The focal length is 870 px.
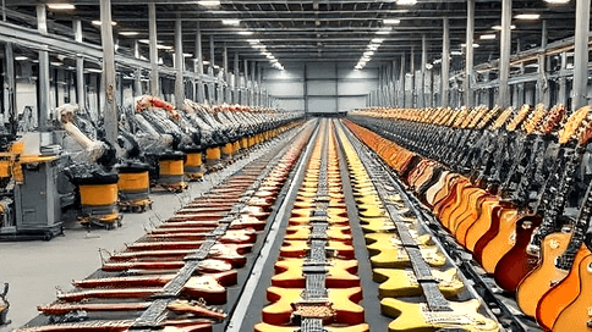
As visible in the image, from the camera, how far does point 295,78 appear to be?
6976 cm

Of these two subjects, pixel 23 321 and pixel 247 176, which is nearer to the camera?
pixel 23 321

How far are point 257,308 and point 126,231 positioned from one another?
757 centimetres

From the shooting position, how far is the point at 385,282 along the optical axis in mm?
5508

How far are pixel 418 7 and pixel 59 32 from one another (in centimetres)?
1303

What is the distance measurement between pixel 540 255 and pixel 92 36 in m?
34.1

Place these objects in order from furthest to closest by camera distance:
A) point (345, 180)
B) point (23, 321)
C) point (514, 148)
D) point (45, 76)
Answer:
point (45, 76), point (345, 180), point (514, 148), point (23, 321)

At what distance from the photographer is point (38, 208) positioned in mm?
11853

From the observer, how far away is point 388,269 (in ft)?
19.7

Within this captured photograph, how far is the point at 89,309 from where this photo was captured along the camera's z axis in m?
5.03

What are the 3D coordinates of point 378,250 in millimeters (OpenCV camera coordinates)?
(654, 674, 6816)

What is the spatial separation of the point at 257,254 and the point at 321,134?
30516 millimetres

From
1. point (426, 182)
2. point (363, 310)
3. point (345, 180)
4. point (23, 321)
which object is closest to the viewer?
point (363, 310)

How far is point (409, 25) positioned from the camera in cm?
3259

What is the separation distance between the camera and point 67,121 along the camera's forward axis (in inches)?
501

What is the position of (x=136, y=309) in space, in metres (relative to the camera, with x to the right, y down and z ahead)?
(-0.92, 0.83, 4.97)

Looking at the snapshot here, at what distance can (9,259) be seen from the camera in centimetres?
1010

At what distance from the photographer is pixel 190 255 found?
661 cm

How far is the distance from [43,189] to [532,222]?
7541 mm

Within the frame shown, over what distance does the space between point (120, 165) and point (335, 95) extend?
5593 centimetres

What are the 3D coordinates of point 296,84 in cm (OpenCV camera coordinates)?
(7, -643, 6972)

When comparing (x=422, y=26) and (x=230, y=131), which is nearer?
(x=230, y=131)

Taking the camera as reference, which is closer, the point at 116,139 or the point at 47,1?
the point at 116,139
